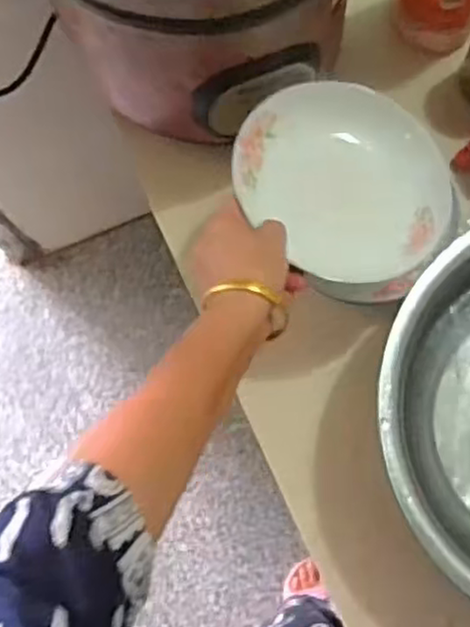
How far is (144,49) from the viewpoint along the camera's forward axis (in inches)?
21.24

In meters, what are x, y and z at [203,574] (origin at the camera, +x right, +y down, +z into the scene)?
(-0.048, 0.424, 1.115)

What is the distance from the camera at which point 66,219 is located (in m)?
1.219

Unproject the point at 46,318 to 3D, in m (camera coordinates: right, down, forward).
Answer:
(-0.318, 0.012, 1.247)

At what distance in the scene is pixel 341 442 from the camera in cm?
61.6

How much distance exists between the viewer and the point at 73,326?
1.231 meters

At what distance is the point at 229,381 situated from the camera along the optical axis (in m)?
0.435

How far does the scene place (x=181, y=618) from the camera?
109.7 centimetres

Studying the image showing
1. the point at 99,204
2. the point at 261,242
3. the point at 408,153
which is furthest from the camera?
the point at 99,204

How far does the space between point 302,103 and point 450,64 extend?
0.209 meters

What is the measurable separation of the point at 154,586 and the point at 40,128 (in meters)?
0.733

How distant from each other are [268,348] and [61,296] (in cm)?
72.0

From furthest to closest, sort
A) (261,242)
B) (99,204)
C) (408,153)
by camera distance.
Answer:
1. (99,204)
2. (408,153)
3. (261,242)

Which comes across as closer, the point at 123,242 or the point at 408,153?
the point at 408,153

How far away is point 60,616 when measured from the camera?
0.299 meters

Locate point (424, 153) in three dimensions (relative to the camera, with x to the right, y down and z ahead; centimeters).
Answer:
(15.4, -12.8, 54.7)

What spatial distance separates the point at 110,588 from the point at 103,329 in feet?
2.959

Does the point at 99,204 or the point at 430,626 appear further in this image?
the point at 99,204

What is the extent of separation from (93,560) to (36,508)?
3.7 centimetres

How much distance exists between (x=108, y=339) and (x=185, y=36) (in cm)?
74.5

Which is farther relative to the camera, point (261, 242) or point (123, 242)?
point (123, 242)

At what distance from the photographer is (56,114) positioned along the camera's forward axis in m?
1.106

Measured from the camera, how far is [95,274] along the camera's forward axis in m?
1.239
